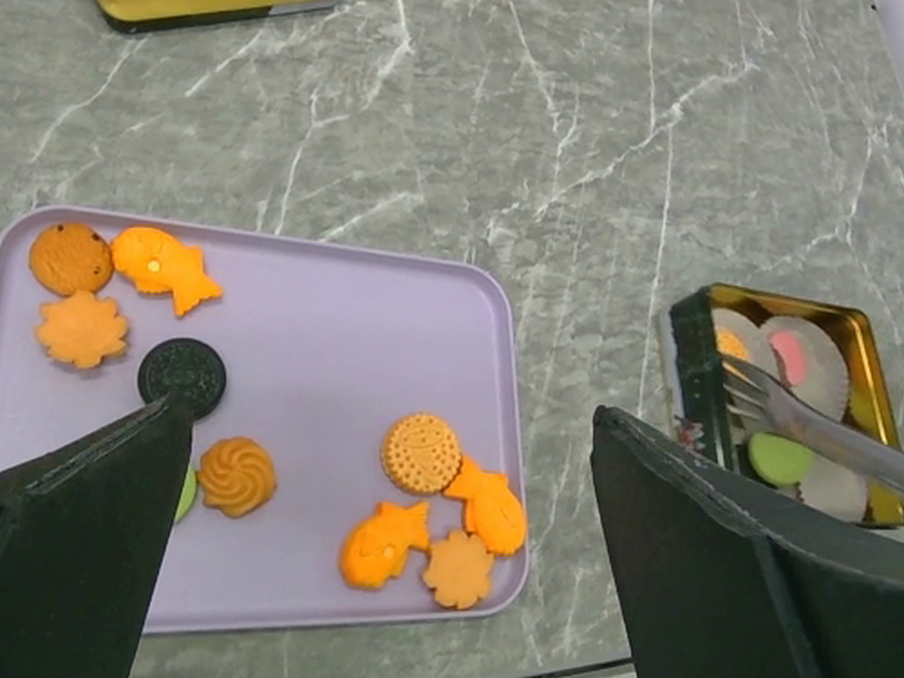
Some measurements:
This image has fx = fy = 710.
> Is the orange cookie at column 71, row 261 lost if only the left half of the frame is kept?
No.
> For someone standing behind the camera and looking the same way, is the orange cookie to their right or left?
Left.
